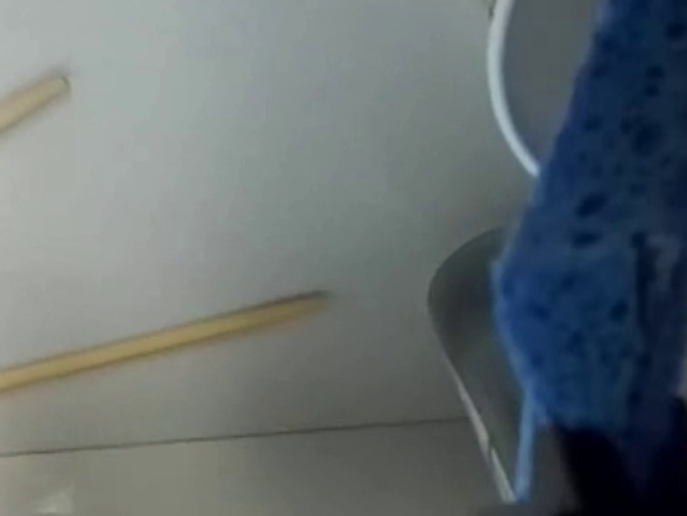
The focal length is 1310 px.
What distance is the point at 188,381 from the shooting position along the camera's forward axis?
391 mm

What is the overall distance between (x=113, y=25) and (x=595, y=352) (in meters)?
0.21

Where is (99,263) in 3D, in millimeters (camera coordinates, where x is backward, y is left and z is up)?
(-365, 68, -2)

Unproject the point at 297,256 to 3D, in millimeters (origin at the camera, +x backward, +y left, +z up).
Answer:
(-375, 13, 0)

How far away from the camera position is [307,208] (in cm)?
36.7

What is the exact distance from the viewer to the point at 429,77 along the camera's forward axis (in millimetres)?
352

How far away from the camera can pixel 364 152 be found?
14.18 inches

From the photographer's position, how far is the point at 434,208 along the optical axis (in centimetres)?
37.5

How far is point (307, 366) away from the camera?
397mm

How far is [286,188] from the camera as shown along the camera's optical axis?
14.25 inches

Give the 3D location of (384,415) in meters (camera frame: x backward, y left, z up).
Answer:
(-0.413, -0.013, -0.050)

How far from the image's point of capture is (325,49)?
34.2cm

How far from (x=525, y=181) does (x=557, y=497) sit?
0.24 m

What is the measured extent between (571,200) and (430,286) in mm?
229

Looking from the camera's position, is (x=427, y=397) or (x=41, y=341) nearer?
(x=41, y=341)

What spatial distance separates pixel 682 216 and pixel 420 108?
0.668 feet

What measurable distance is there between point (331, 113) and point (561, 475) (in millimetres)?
218

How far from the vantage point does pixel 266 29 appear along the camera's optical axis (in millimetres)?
336

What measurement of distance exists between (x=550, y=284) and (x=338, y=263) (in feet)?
0.74
